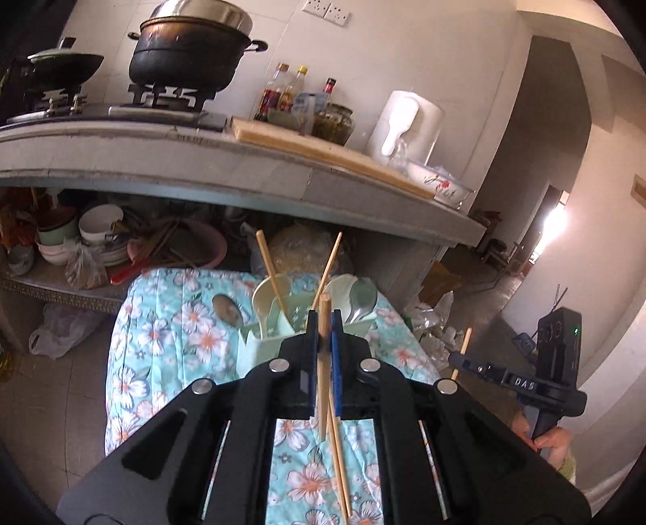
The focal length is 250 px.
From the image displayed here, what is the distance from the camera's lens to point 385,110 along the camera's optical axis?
77.0 cm

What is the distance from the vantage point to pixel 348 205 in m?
0.435

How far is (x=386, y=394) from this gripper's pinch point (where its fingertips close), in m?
0.068

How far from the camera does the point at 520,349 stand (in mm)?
1698

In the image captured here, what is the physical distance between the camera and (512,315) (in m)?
2.053

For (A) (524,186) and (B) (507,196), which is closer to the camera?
(A) (524,186)

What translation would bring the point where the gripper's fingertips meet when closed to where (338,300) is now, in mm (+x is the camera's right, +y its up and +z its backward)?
(21, -29, -232)

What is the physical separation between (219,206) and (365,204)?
1.851ft

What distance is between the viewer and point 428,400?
6.6 cm

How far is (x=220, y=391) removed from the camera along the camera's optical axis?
0.216ft

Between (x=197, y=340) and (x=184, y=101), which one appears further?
(x=184, y=101)

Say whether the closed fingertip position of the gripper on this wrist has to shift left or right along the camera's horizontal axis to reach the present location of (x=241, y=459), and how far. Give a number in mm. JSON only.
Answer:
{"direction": "left", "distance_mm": 19}

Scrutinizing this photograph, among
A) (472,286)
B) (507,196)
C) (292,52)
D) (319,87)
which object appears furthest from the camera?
(507,196)

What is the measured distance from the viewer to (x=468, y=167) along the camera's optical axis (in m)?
1.258

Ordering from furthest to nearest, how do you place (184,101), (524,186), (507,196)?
(507,196) → (524,186) → (184,101)

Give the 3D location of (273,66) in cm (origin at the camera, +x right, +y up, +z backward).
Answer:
(-17.9, 66.2, -66.3)

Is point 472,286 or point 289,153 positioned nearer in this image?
point 289,153

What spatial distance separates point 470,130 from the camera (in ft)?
3.613

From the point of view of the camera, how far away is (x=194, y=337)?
33.8cm

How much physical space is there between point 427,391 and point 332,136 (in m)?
0.737

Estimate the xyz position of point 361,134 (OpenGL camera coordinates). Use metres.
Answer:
(0.151, 0.507, -0.932)

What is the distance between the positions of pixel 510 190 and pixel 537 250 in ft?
4.129

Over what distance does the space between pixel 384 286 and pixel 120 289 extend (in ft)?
2.469

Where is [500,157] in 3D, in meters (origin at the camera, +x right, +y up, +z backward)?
(3.296, 1.859, -3.518)

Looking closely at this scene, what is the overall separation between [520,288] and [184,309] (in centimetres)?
285.7

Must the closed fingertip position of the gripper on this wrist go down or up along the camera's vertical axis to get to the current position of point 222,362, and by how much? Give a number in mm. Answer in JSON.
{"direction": "down", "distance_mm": 125}

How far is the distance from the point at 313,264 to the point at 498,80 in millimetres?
1572
